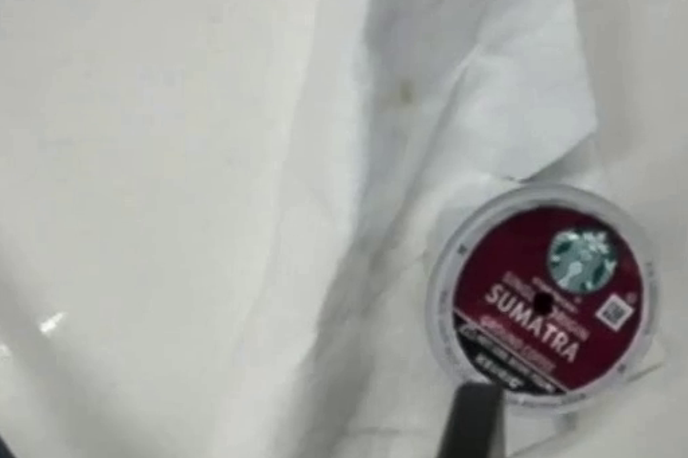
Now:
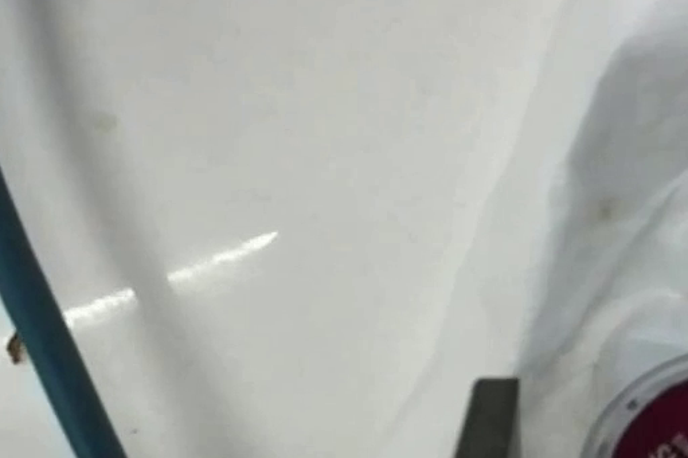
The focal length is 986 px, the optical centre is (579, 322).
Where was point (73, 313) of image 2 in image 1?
out of view
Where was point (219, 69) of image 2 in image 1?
[8, 21]
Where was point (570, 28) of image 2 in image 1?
out of view
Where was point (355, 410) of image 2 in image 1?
[203, 339]
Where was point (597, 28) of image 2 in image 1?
out of view
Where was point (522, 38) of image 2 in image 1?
out of view
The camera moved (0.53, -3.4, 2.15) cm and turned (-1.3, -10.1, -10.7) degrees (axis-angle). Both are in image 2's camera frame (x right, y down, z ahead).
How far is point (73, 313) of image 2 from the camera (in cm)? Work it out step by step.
Same point in image 1: out of view, so can't triangulate
Depth ≈ 21.3 cm
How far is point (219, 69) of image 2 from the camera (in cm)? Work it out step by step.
Same point in image 1: (8, 21)
Lens distortion: small
Corrected for the turn = (8, 21) rotated by (1.3, 10.1, 10.7) degrees = (277, -59)
Disparity in y = -59 - 69 = -128 px
Pixels from centre = -59 - 322 = -381 px
Depth = (focal length * move down - pixels from centre * move ahead) / disparity = (986 * (-3.4) - (-381) * 2.15) / (-128) = (-3352.4 - (-819.15)) / (-128) = -2533.25 / (-128) = 19.8 cm
